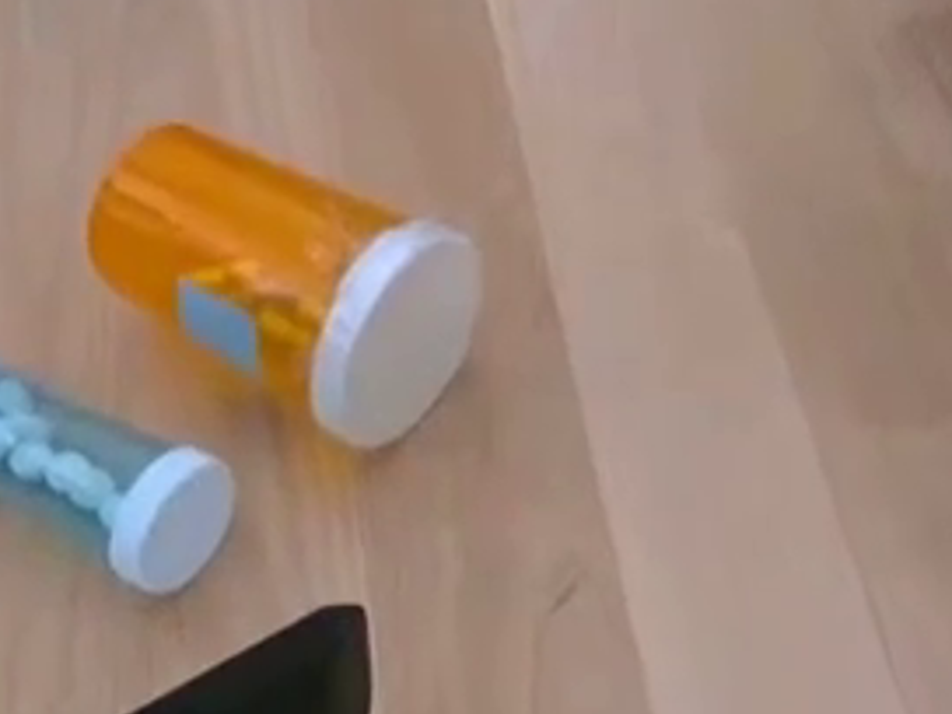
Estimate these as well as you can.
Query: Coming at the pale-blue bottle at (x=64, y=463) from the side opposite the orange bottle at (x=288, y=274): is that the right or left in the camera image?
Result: left
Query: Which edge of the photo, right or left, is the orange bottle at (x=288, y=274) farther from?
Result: right
